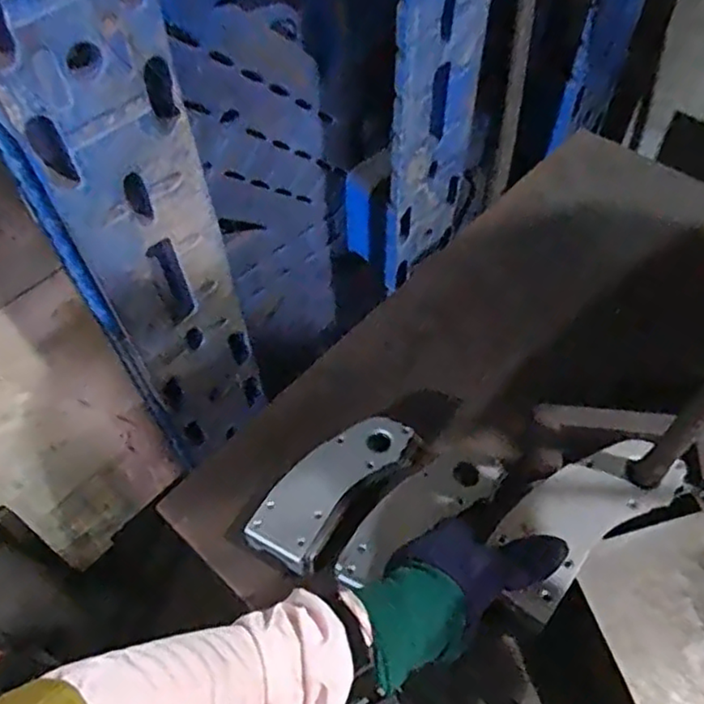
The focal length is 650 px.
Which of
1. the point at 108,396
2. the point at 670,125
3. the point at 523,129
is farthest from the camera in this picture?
the point at 670,125

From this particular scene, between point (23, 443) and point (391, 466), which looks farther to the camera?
point (23, 443)

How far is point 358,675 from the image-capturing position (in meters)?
0.39

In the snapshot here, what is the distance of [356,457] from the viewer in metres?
0.63

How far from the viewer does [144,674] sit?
0.34m

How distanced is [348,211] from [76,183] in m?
0.56

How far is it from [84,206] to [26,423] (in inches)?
18.36

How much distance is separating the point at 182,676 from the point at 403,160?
2.292 feet

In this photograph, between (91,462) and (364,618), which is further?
(91,462)

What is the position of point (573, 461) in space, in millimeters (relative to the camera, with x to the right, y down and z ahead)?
(174, 86, 511)

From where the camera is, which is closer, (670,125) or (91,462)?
(91,462)

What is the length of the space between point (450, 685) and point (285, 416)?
31.3cm

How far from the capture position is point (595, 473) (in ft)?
1.63

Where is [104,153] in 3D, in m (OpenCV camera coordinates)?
(-0.213, -0.170, 0.550)

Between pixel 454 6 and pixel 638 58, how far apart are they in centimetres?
71.0

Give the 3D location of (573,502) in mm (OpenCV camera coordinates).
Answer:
(166, 113, 487)

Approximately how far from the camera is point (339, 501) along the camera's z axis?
0.61 metres

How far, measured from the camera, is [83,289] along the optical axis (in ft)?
2.59

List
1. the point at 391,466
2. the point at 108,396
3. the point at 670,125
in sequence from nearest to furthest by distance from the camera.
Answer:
the point at 391,466, the point at 108,396, the point at 670,125

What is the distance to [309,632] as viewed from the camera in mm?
381

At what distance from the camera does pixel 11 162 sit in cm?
64.2

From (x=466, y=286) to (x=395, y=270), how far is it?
0.24 meters

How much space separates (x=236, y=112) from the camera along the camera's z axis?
0.77 meters
